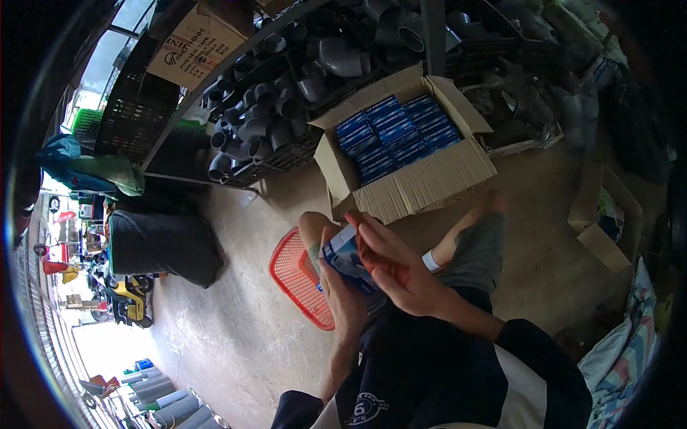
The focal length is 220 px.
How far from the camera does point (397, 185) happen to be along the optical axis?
0.493 m

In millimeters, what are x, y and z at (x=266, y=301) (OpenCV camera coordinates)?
(-525, 537, 1284)

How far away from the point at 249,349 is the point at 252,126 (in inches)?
60.80

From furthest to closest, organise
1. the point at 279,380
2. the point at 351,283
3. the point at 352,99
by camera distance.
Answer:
the point at 279,380 > the point at 352,99 > the point at 351,283

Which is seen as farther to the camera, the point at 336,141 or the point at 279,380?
the point at 279,380

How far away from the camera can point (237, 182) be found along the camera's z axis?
3.710 ft

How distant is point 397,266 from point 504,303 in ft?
2.921

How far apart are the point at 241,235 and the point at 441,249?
1.271 metres

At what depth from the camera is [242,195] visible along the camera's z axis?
137.7cm

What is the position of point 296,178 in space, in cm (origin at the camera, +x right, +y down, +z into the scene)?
(-29.4, -22.9, 122.0)

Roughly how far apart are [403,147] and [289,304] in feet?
3.550

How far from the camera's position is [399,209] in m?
0.480

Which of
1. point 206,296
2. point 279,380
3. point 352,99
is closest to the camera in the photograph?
point 352,99

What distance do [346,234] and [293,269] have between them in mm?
761

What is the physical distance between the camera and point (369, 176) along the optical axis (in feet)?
2.025

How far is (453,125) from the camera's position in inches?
20.40

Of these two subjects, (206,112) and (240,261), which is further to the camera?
(240,261)

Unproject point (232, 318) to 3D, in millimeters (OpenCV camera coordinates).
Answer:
(-917, 793, 1438)

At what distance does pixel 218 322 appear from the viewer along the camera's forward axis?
58.68 inches

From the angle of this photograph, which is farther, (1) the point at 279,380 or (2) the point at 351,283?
(1) the point at 279,380

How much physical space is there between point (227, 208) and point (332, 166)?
4.004 ft

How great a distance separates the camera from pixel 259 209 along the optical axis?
133.7 cm

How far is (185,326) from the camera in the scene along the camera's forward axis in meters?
1.694
